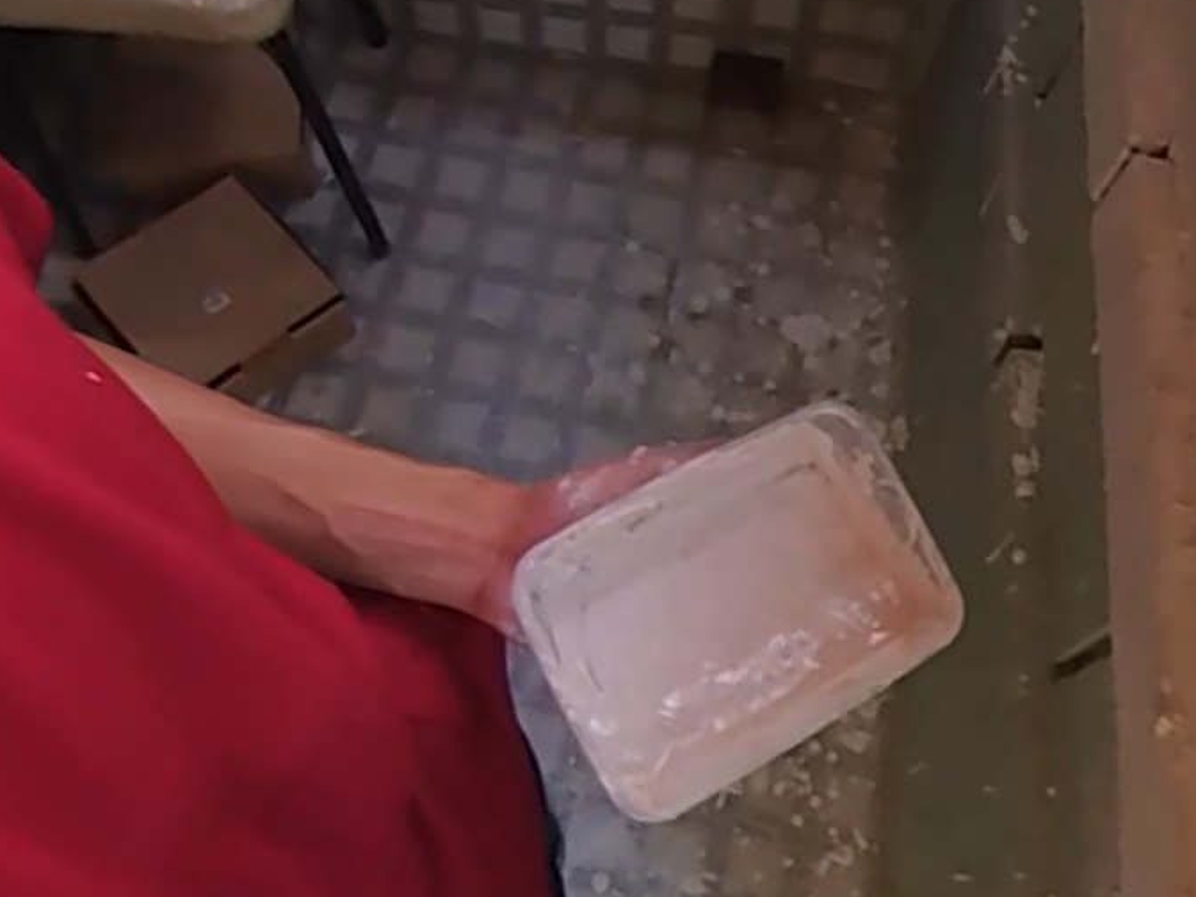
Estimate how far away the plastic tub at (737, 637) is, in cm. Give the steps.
Edge pixels: (558, 708), (920, 510)
Actual span ≈ 17.1 cm
Span in pixels = √((920 - 558)² + (708 - 510)²) = 413 px
Focal length ≈ 1210 px
Depth = focal length · actual span / span in pixels = 1210 · 17.1 / 413 = 50.1 cm
